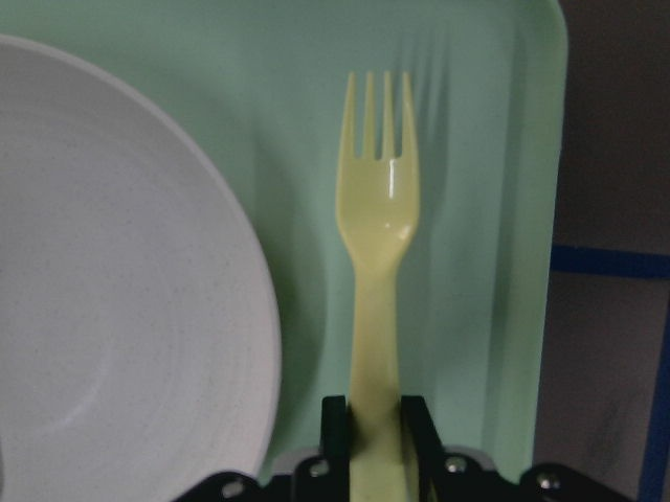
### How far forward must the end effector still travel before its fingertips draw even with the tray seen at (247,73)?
22 millimeters.

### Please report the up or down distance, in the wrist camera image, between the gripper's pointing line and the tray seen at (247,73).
Up: 119 millimeters.

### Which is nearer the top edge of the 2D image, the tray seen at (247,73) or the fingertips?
The tray seen at (247,73).

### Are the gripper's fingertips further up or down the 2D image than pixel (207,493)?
Up.

